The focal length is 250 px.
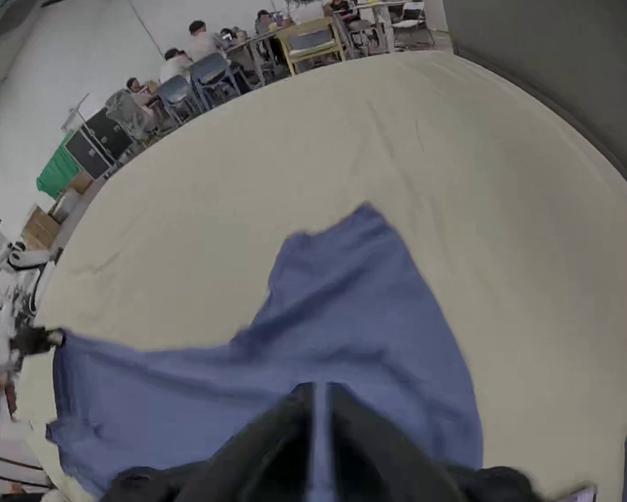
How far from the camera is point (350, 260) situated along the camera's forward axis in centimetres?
25.2

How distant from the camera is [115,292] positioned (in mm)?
424

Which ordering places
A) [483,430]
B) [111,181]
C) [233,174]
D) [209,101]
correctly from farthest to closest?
[209,101], [111,181], [233,174], [483,430]

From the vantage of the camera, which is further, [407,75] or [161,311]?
[407,75]

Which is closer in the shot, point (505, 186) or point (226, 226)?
point (505, 186)

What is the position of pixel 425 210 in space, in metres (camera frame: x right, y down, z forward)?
(0.136, -0.052, 0.289)

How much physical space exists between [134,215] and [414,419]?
783 mm

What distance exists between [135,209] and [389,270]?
73.7 cm

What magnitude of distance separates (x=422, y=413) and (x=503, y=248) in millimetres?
201

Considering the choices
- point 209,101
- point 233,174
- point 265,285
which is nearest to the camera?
point 265,285

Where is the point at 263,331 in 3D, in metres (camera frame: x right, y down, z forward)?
(-0.051, 0.082, 0.246)

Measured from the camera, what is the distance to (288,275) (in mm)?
289

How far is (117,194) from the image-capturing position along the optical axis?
2.874 feet

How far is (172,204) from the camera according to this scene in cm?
53.4

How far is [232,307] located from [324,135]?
1.220 ft

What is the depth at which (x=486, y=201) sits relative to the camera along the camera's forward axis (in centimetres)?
26.8

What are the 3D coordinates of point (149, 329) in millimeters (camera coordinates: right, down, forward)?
(-257, 114, 326)

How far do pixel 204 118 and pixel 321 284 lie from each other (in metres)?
1.139

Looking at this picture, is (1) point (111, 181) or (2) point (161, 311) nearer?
(2) point (161, 311)

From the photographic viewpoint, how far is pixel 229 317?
28.7 centimetres

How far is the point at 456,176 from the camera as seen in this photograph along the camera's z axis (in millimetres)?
307

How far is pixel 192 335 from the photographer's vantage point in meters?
0.290

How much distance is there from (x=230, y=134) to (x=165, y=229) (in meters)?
0.368
